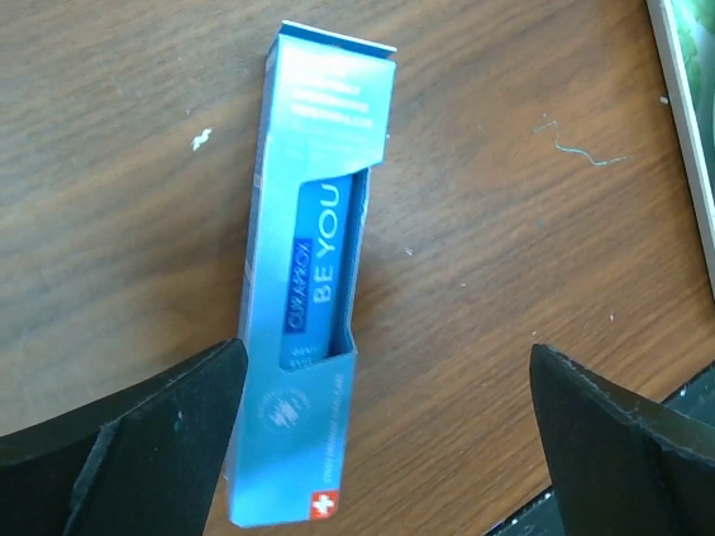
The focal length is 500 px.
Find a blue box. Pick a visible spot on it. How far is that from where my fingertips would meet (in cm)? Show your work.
Where the fingertips would meet: pixel (385, 353), depth ≈ 14.8 cm
Blue box: pixel (327, 81), depth ≈ 14.6 cm
Ahead = object depth − fingertip depth = 14.6 − 14.8 = -0.2 cm
Right of the fingertips ≈ -1.7 cm
Down from the fingertips ≈ -8.1 cm
Straight-line distance = √(ahead² + right² + down²) = √((-0.2)² + (-1.7)² + (-8.1)²) = 8.3 cm
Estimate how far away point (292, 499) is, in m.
0.167
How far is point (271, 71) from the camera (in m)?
0.148
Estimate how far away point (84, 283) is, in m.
0.162
